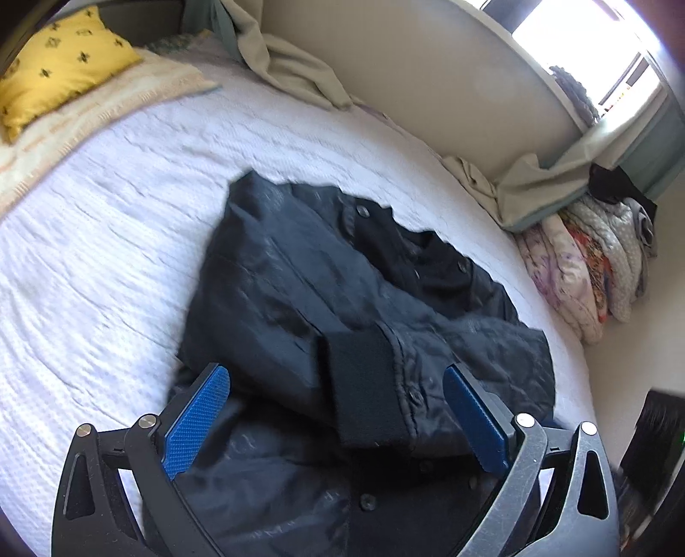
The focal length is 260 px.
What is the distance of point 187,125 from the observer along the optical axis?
319 millimetres

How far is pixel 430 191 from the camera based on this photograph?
1.841ft

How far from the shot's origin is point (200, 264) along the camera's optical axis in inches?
9.04

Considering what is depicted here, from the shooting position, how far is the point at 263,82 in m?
0.49

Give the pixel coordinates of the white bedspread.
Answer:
(107,239)

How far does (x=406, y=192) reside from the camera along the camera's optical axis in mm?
494

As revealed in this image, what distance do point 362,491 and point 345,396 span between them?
89mm

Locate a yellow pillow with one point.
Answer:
(56, 59)

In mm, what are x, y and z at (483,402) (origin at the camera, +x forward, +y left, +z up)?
(76, -53, -39)

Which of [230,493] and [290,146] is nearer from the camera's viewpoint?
[230,493]

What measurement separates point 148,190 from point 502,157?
100.6 cm

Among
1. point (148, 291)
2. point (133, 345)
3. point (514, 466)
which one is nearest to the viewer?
point (514, 466)

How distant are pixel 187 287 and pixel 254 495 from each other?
0.586ft

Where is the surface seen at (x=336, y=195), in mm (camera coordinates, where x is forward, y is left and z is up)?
(318, -3, 122)

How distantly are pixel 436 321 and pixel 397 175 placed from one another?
37.4 cm

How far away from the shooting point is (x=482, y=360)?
0.774ft

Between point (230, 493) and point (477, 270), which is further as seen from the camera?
point (477, 270)

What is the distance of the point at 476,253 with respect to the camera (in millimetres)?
505

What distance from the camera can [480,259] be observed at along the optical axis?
49.8cm

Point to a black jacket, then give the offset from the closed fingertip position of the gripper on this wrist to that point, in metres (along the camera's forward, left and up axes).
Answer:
[325,300], offset (0.089, 0.008, 0.027)
